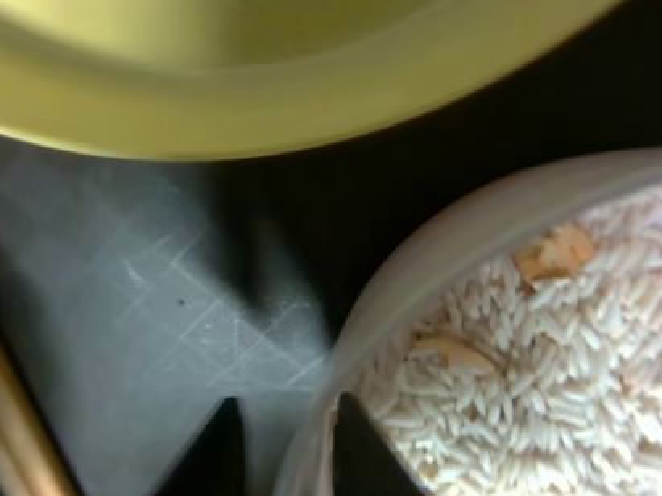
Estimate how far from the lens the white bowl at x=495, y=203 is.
About 10.0 cm.
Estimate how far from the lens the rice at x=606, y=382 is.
About 10.6 cm.
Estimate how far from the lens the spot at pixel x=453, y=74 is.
About 8.0 cm.
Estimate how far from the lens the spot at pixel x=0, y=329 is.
About 11.3 cm.
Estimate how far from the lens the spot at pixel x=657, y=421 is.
About 10.9 cm.
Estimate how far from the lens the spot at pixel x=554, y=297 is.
About 10.0 cm.
